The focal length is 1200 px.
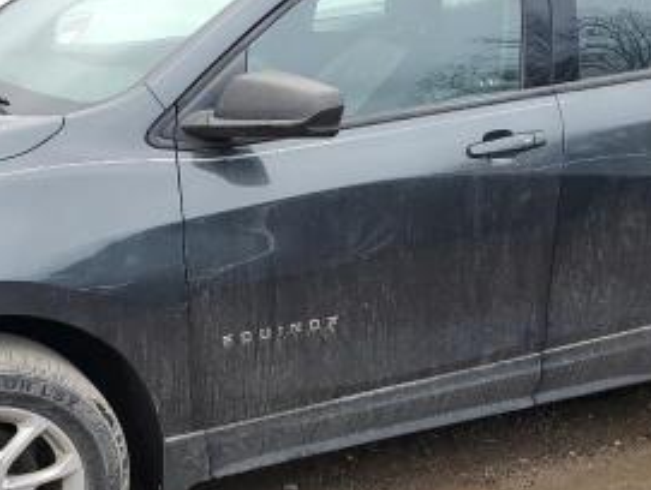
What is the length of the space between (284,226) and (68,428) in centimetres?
72

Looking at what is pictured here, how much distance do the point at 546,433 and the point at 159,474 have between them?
1511 millimetres

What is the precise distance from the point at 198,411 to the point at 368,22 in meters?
1.13

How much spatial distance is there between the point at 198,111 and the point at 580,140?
3.66 ft

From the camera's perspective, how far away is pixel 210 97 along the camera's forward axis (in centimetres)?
299

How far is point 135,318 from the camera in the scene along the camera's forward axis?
9.37 ft

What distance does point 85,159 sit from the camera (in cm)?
285

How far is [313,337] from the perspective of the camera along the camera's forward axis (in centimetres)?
312

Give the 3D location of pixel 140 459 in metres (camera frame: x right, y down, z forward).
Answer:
(-0.49, 0.57, 3.13)

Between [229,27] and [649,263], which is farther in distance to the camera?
[649,263]

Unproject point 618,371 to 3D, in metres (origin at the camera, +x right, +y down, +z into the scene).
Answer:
(0.89, 0.39, 3.72)

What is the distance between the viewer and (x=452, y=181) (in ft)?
10.6

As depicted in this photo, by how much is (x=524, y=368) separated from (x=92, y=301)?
1.36 meters

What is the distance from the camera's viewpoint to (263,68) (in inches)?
121

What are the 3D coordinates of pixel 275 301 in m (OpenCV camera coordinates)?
(-0.13, 0.14, 3.03)

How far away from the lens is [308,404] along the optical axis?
3.18 m

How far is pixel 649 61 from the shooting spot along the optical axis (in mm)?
3612

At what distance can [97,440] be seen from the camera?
2.87 m

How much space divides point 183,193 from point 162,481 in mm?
758

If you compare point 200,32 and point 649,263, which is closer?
point 200,32
